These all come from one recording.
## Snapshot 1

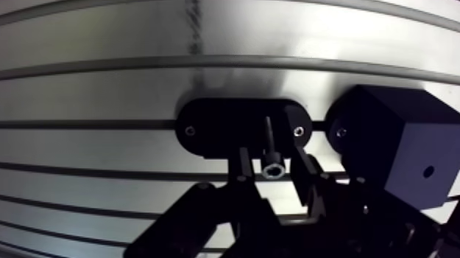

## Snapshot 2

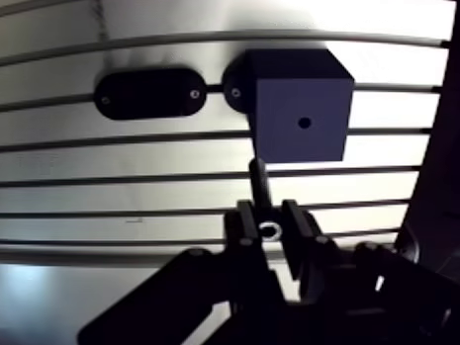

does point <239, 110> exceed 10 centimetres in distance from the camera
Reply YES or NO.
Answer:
YES
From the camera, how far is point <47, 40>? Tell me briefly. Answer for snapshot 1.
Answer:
The range from the camera to point <47, 40> is 18.2 centimetres.
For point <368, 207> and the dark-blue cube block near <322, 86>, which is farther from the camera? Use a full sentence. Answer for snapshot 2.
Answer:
Between point <368, 207> and the dark-blue cube block near <322, 86>, the greater distance from the camera belongs to point <368, 207>.
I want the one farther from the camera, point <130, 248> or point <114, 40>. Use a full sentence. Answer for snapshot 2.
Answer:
Of point <130, 248> and point <114, 40>, the more distant from the viewpoint is point <130, 248>.
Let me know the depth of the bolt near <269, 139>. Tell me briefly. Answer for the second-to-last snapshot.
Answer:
The bolt near <269, 139> is at a depth of 18.9 centimetres.
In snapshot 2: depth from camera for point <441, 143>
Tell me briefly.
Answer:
Point <441, 143> lies at roughly 152.8 centimetres from the camera.
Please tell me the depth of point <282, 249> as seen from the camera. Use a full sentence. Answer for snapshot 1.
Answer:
Relative to the camera, point <282, 249> sits at a depth of 8.2 centimetres.
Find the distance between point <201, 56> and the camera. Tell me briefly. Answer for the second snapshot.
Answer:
The scene depth at point <201, 56> is 32.4 centimetres.
